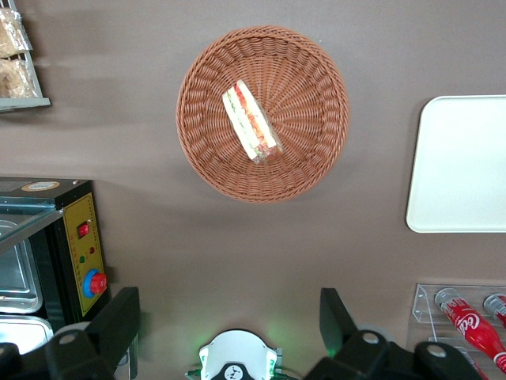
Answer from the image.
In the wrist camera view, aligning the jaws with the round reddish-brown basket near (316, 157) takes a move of 0.127 m right and 0.051 m up.
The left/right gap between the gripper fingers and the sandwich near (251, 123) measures 0.008 m right.
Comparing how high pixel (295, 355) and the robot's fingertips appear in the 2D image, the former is lower.
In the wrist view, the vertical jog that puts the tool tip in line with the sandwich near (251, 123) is 0.108 m up.
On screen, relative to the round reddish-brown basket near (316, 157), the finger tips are lower.
